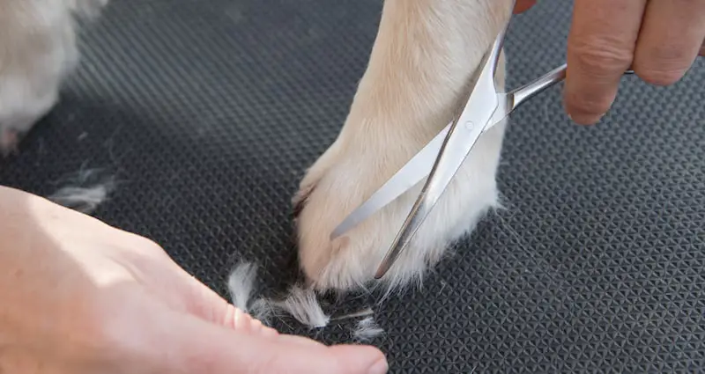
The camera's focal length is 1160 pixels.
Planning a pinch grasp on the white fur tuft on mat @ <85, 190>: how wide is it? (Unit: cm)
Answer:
1.4 cm
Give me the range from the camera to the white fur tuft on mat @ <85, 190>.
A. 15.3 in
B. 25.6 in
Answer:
A. 15.3 in
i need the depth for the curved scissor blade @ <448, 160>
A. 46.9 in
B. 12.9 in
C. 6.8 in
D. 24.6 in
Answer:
B. 12.9 in
